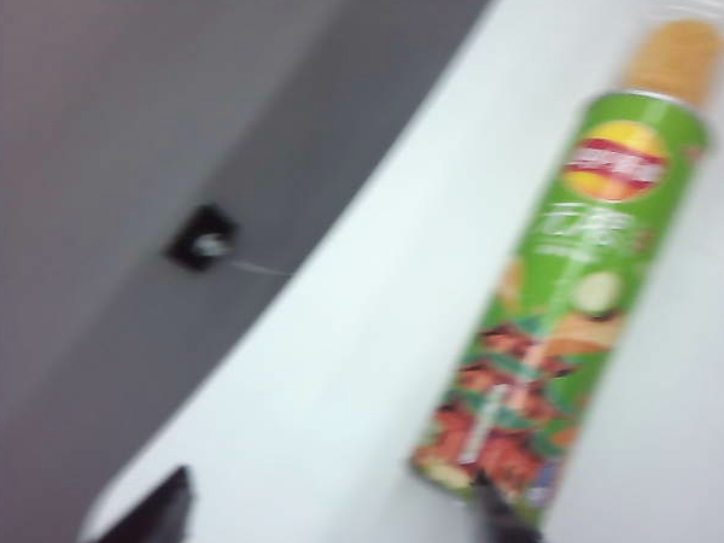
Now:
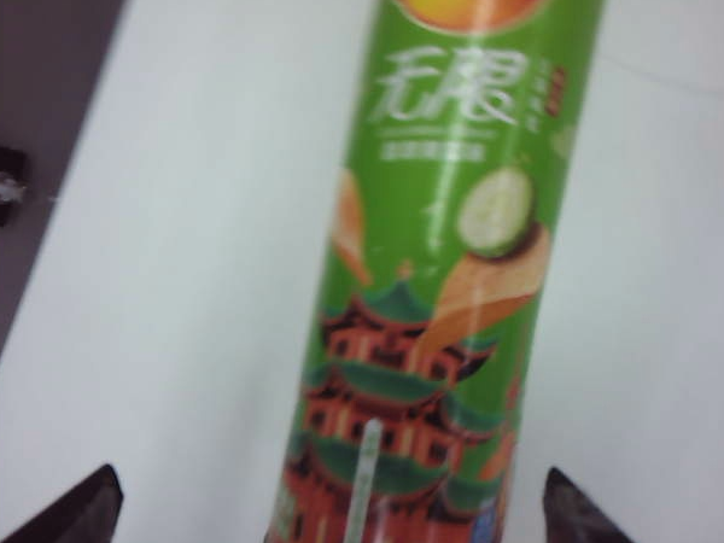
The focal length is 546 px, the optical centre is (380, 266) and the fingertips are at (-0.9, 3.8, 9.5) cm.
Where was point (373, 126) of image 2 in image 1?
[533, 235]
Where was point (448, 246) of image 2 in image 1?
[565, 303]
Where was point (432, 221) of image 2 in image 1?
[559, 288]
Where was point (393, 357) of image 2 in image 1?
[519, 354]
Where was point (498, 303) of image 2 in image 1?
[588, 342]
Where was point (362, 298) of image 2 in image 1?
[511, 319]
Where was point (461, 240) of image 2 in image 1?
[573, 302]
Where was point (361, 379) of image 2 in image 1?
[497, 362]
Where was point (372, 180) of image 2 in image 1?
[529, 261]
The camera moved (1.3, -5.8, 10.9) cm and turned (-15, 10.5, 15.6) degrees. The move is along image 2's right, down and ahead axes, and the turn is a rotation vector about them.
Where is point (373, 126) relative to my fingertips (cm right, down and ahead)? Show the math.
Same point in image 1: (533, 235)
Lens distortion: small
Without the rotation = (533, 235) rotated by (15, -10.5, -15.6) degrees = (402, 62)
Shift in y = 62 - 126 = -64 px
Pixels from centre = 62 - 266 = -204 px
Depth = (focal length · move down - pixels from centre · move ahead) / shift = (546 · (-5.8) - (-204) · 10.9) / (-64) = (-3166.8 - (-2223.6)) / (-64) = -943.2 / (-64) = 14.7 cm
Right of the camera = (x - centre x) · depth / focal length = (373 - 380) · 14.7 / 546 = -0.2 cm
Down from the camera = (y - centre y) · depth / focal length = (126 - 266) · 14.7 / 546 = -3.8 cm
From the fingertips = (right, down, depth) - fingertips = (-0.2, -3.8, 14.7) - (-0.9, 3.8, 9.5) = (0.7, -7.6, 5.2) cm
Between the fingers? no
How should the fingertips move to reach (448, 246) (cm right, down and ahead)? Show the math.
Same point in image 1: (565, 303)
Lens distortion: small
Without the rotation = (565, 303) rotated by (15, -10.5, -15.6) degrees = (447, 124)
Shift in y = 124 - 246 = -122 px
Pixels from centre = 124 - 266 = -142 px
Depth = (focal length · move down - pixels from centre · move ahead) / shift = (546 · (-5.8) - (-142) · 10.9) / (-122) = (-3166.8 - (-1547.8)) / (-122) = -1619 / (-122) = 13.3 cm
Right of the camera = (x - centre x) · depth / focal length = (448 - 380) · 13.3 / 546 = 1.7 cm
Down from the camera = (y - centre y) · depth / focal length = (246 - 266) · 13.3 / 546 = -0.5 cm
From the fingertips = (right, down, depth) - fingertips = (1.7, -0.5, 13.3) - (-0.9, 3.8, 9.5) = (2.6, -4.3, 3.8) cm
Between the fingers? no
